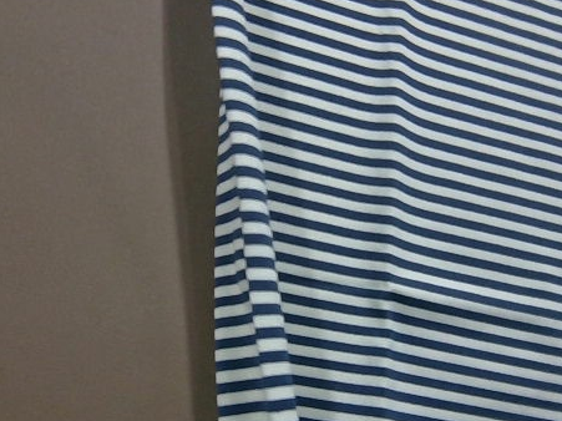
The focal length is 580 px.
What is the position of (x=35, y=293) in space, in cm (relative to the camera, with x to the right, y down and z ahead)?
(-7.2, 2.4, 16.5)

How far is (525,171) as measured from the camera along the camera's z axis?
0.227 meters

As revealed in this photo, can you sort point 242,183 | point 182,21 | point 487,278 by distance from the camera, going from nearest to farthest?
point 242,183 → point 182,21 → point 487,278

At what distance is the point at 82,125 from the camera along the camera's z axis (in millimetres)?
177

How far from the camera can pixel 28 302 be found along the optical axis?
0.164 m

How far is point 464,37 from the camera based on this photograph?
0.231m

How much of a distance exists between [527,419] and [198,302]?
12.6 cm

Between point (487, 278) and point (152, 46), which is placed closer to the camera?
point (152, 46)

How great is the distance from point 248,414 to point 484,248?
10.6cm

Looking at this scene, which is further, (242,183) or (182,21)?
(182,21)

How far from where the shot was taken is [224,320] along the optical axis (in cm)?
17.5

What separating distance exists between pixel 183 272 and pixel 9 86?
0.076 m

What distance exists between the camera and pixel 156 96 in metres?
0.184

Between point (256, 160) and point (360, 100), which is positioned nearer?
point (256, 160)

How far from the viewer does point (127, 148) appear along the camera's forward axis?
0.588 ft

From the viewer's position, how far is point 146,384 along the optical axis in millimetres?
169

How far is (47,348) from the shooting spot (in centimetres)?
16.3

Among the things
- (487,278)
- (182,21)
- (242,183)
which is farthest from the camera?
(487,278)

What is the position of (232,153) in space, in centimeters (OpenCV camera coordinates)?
(-1.4, -1.7, 17.3)

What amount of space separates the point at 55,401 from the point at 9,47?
10.6 cm

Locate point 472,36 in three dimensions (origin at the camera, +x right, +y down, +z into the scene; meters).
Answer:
(0.074, -0.067, 0.232)

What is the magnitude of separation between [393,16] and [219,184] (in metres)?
0.094

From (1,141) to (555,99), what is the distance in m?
0.204
